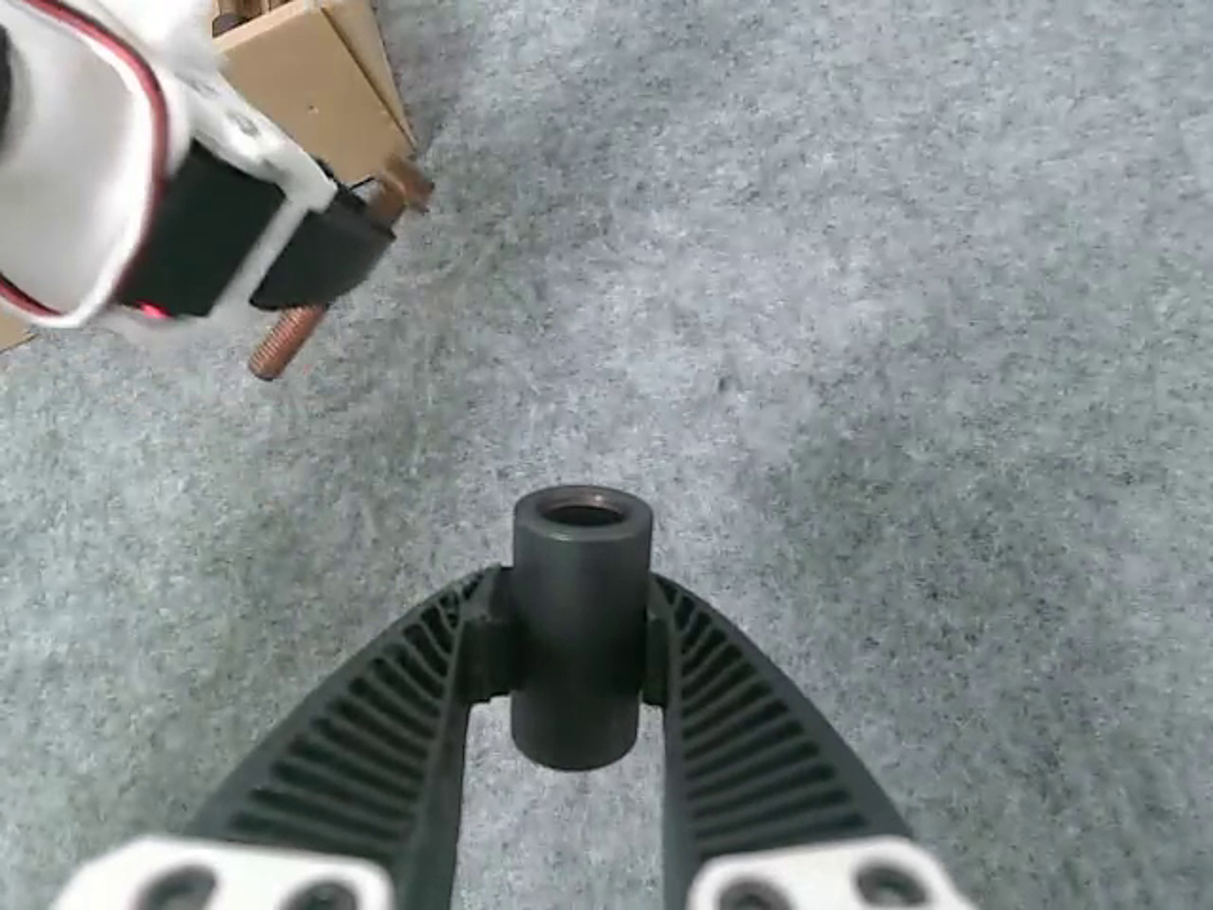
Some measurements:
Q1. Report the point-to-point distance between the dark cylindrical metal sleeve at (582, 539) and the box at (306, 61). Answer in centimeters. Tell me briefly.
A1. 21.8 cm

Q2. Jaw opening for the dark cylindrical metal sleeve at (582, 539) (centimeters)? Answer in a sentence.
A2. That'd be about 1.8 cm.

Q3. The dark cylindrical metal sleeve at (582, 539) or the box at (306, 61): which one is nearer the camera? Answer in a sentence.
A3. That's the dark cylindrical metal sleeve.

Q4. Can you estimate how long the dark cylindrical metal sleeve at (582, 539) is (centimeters)? Tell me briefly.
A4. around 4.2 cm

